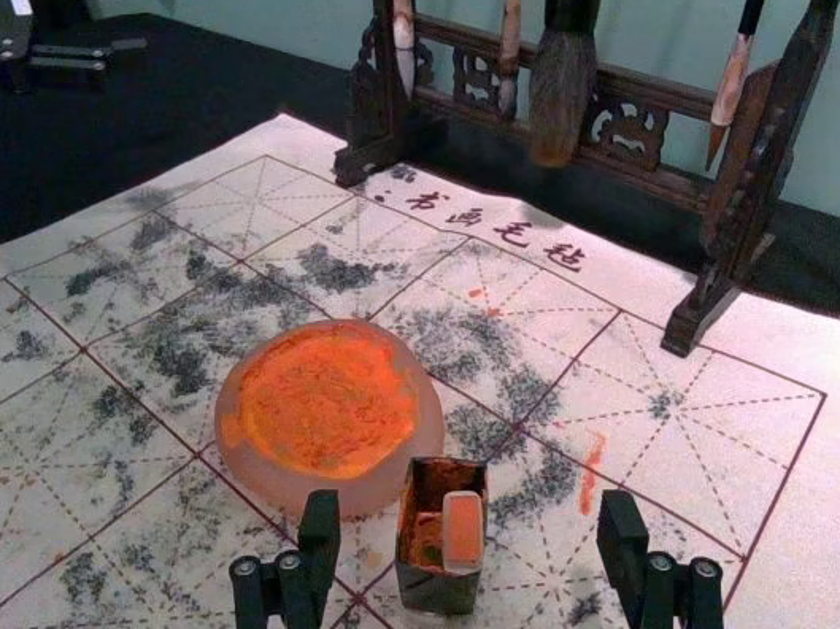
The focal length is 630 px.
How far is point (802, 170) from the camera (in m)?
0.36
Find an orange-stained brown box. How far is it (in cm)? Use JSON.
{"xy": [432, 590], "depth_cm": 18.9}
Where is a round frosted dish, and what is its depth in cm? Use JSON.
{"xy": [329, 405], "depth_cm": 26.1}
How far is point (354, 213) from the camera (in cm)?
39.5
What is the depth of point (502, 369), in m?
0.29
